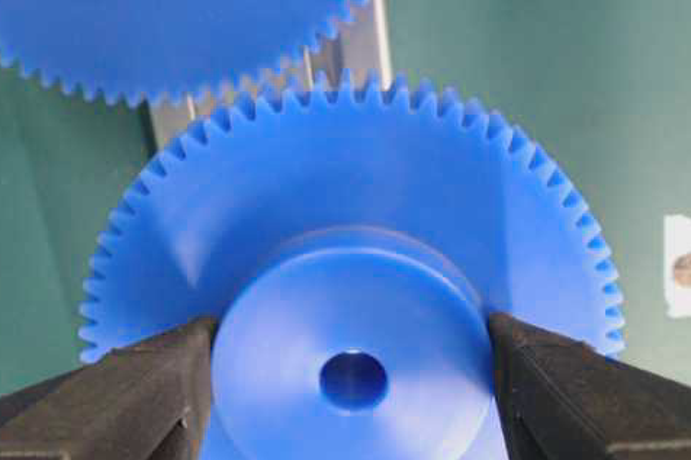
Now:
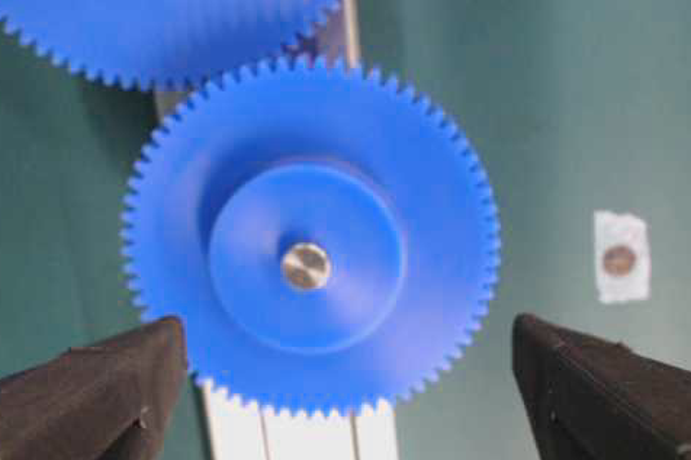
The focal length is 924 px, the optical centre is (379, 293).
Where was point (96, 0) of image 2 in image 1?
[69, 6]
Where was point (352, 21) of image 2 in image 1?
[382, 14]
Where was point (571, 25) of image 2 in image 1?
[641, 1]
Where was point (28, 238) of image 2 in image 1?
[11, 264]
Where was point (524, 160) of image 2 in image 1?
[584, 160]
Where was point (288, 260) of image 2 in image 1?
moved
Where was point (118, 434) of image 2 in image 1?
on the gripper
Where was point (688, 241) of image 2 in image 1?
out of view
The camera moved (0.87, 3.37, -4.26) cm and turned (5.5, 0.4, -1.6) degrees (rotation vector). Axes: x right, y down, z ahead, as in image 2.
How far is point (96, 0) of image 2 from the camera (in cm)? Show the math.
Same point in image 1: (69, 6)
Lens distortion: small
Corrected for the turn = (69, 6) rotated by (-5.5, -0.4, 1.6) degrees = (76, 92)
Disparity in y = 92 − 0 = 92 px
Pixels from centre = 92 − 293 = -201 px
Depth = (focal length × move down − pixels from centre × move ahead) / disparity = (924 × 3.37 − (-201) × (-4.26)) / 92 = (3113.88 − 856.26) / 92 = 2257.62 / 92 = 24.5 cm
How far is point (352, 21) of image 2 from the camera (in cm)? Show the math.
Same point in image 1: (382, 14)
Lens distortion: small
Corrected for the turn = (382, 14) rotated by (-5.5, -0.4, 1.6) degrees = (382, 108)
Disparity in y = 108 − 21 = 87 px
Pixels from centre = 108 − 293 = -185 px
Depth = (focal length × move down − pixels from centre × move ahead) / disparity = (924 × 3.37 − (-185) × (-4.26)) / 87 = (3113.88 − 788.1) / 87 = 2325.78 / 87 = 26.7 cm
